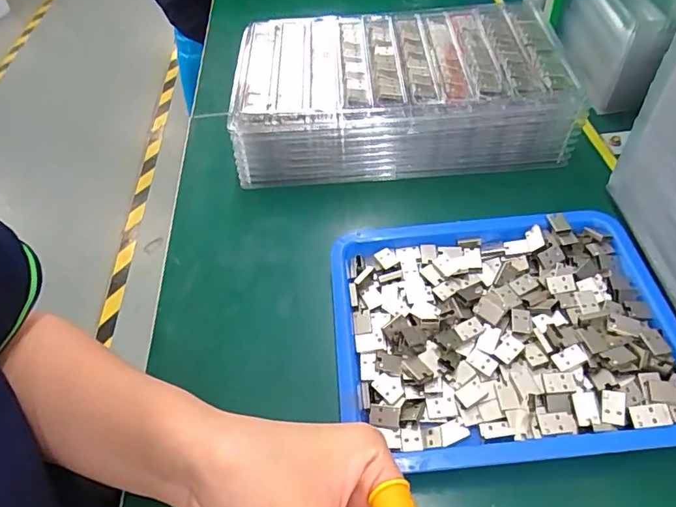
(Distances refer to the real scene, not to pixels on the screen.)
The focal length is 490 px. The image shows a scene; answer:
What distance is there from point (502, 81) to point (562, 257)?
167 mm

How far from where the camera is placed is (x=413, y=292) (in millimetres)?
341

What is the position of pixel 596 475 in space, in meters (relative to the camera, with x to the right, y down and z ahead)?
(0.138, 0.118, 0.260)

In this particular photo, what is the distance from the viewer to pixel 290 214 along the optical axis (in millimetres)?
432

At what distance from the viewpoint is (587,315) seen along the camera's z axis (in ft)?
1.021

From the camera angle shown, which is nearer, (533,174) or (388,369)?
(388,369)

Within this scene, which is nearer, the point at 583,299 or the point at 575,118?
the point at 583,299

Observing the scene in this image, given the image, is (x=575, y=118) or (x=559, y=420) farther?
(x=575, y=118)

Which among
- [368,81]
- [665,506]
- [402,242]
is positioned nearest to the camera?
[665,506]

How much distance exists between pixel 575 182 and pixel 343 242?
23.0 centimetres

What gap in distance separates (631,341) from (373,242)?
0.594ft

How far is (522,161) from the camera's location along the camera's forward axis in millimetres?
432

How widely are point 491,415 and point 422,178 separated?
22.4 cm

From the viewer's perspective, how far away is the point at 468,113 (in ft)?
1.318

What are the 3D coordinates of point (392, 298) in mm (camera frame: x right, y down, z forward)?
(38, 31, 343)

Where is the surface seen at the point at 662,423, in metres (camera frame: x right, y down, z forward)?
(0.180, 0.094, 0.268)

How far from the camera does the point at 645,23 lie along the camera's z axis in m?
0.407

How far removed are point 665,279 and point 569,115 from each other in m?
0.149

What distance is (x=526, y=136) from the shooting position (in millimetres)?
412

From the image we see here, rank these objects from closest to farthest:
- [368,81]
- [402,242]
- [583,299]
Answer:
[583,299] < [402,242] < [368,81]

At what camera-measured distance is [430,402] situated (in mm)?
300

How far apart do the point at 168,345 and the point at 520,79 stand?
354 millimetres

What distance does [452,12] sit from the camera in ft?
1.567
